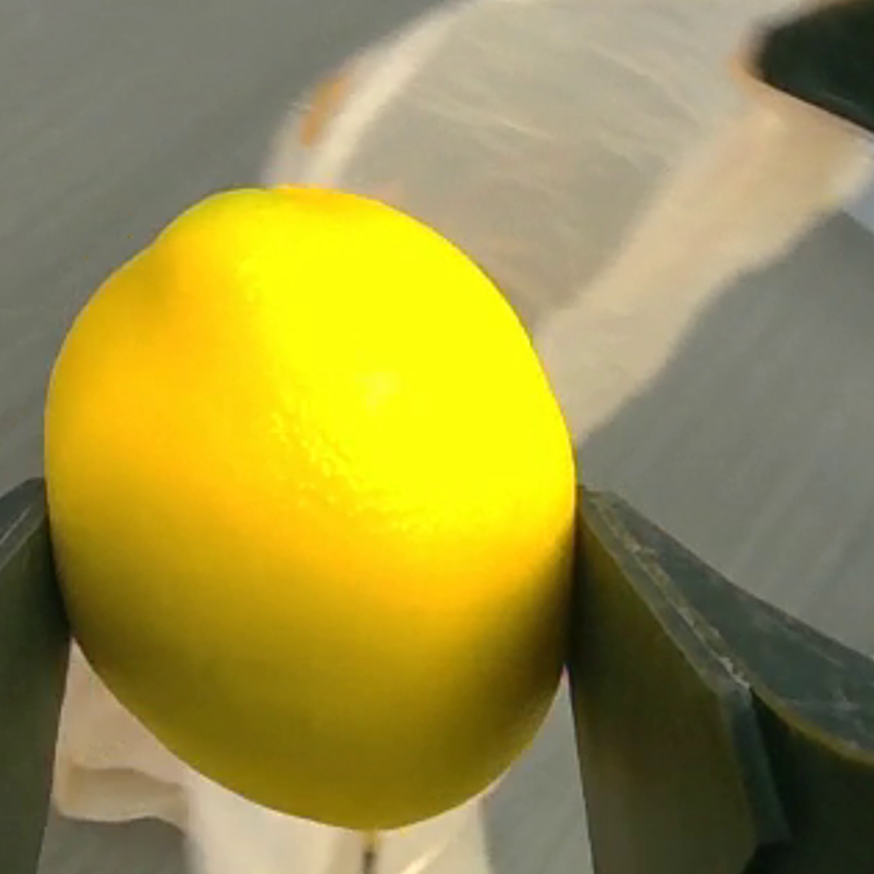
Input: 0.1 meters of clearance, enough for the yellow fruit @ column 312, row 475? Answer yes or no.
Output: Yes
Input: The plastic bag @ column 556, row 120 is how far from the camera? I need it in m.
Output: 0.316 meters
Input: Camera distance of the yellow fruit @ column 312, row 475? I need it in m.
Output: 0.113 meters
